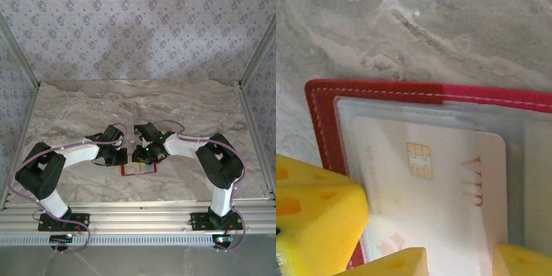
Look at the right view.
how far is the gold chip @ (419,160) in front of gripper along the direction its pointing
1.7 cm

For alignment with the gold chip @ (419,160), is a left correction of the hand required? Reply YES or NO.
YES

